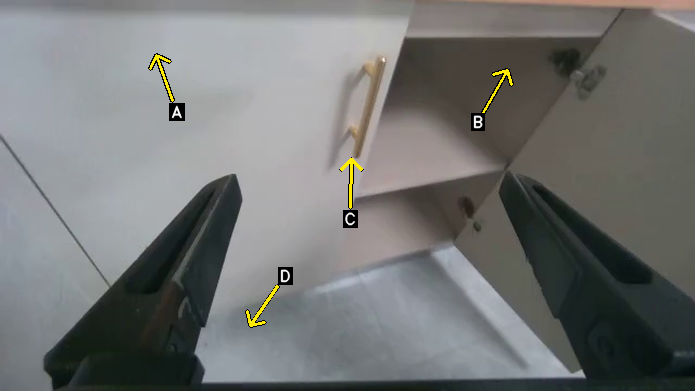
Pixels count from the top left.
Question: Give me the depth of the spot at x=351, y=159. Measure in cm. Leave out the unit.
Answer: 51.9

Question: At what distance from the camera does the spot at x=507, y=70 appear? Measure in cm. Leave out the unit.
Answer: 73.1

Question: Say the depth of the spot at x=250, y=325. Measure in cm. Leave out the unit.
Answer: 82.3

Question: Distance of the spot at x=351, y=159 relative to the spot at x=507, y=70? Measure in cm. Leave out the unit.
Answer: 44.4

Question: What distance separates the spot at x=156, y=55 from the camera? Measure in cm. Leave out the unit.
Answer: 29.5

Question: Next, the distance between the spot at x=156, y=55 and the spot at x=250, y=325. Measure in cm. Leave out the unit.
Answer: 67.8

